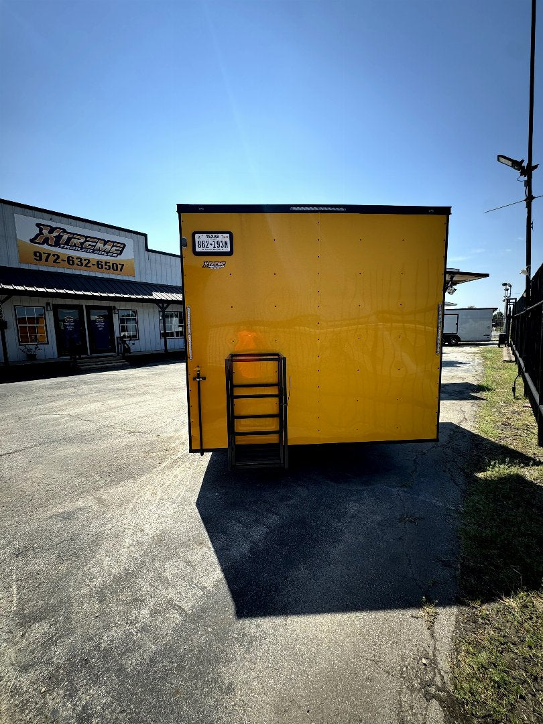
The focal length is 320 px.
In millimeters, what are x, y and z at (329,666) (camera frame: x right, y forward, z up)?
(371, 2035, -1949)

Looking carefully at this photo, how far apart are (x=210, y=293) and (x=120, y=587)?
10.8ft

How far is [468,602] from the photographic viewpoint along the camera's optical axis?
8.01 feet

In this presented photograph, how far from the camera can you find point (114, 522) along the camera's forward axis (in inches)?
144

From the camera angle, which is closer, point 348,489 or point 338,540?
point 338,540

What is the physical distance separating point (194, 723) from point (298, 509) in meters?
2.22

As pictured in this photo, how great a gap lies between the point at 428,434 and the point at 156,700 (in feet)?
14.2

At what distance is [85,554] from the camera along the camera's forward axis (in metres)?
3.13

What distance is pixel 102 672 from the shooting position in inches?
79.9

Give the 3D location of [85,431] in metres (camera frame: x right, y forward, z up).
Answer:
(-3.97, 6.79, -1.48)

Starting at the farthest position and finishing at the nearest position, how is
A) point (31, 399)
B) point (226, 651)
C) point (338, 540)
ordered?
1. point (31, 399)
2. point (338, 540)
3. point (226, 651)

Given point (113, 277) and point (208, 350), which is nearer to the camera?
point (208, 350)

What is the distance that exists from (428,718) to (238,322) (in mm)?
3883

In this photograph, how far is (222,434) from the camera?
4574 mm

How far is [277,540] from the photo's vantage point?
3.26m

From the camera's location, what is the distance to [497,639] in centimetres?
215

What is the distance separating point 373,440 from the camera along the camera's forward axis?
4.75 metres

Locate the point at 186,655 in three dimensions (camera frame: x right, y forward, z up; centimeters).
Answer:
(-57, 212, -196)

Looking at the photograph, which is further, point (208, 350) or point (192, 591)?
point (208, 350)

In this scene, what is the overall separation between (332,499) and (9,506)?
13.4ft

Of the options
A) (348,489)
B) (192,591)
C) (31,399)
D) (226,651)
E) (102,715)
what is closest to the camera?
(102,715)

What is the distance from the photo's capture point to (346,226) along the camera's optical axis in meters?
4.31

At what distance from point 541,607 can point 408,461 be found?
2887 mm
